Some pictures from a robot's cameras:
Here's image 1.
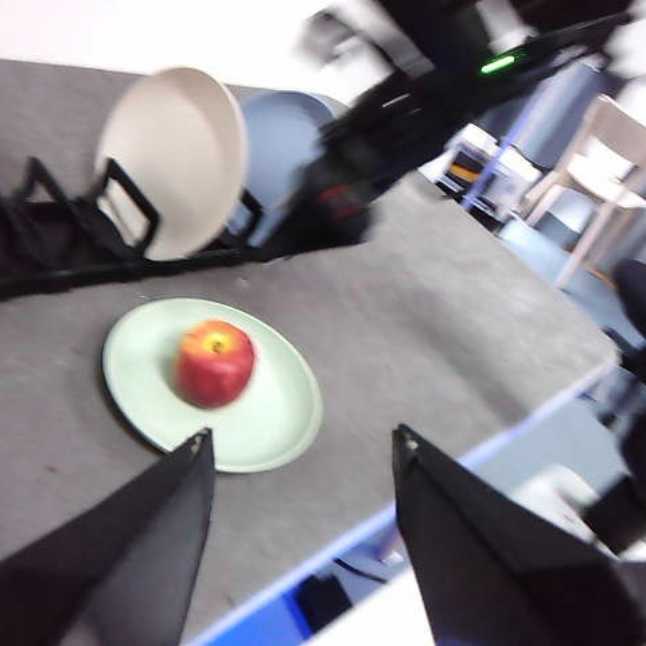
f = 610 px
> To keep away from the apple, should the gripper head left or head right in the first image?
right
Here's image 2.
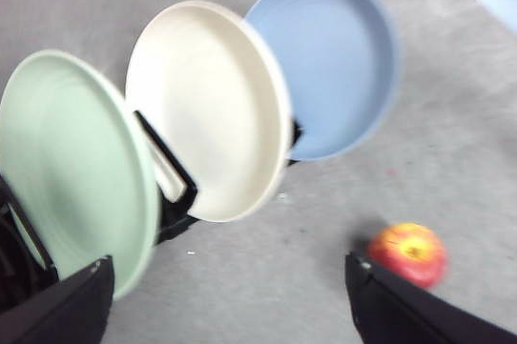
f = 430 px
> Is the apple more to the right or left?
right
